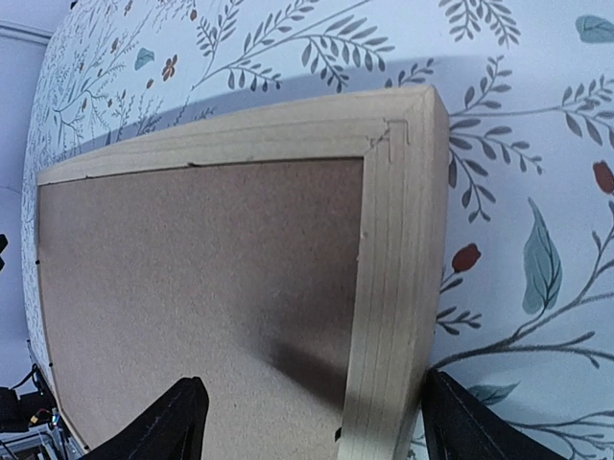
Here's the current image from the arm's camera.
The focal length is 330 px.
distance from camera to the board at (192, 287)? approximately 13.6 centimeters
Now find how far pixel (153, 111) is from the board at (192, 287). approximately 11.9 centimeters
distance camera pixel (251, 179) approximately 11.4 centimeters
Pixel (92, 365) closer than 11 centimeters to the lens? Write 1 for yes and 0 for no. 0
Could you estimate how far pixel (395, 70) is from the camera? approximately 10.0 centimeters
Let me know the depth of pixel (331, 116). approximately 8.9 centimeters
